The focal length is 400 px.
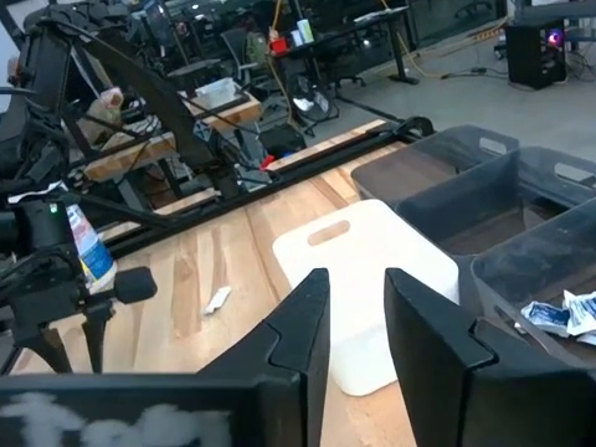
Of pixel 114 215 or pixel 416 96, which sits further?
pixel 416 96

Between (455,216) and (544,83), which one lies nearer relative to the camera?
(455,216)

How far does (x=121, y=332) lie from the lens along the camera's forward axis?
57.1 centimetres

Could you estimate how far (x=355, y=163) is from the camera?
80.9 centimetres

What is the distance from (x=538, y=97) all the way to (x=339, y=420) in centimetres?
337.3

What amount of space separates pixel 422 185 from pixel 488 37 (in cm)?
527.0

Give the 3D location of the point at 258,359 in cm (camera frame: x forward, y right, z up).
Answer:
(6.1, -0.6, -2.0)

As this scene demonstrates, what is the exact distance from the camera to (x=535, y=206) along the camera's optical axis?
47.5 centimetres

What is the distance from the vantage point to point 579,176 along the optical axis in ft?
1.333

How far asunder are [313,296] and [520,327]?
253mm

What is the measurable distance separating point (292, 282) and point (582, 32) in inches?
146.67

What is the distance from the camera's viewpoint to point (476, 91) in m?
3.526

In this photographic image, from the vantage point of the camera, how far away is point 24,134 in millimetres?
435

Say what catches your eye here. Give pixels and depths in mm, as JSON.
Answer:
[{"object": "tray", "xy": [365, 268], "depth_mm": 457}]

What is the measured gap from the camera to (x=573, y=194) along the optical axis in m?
0.421

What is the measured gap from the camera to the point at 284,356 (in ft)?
0.204

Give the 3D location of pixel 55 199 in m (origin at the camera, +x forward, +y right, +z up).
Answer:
(0.451, -0.260, 0.026)
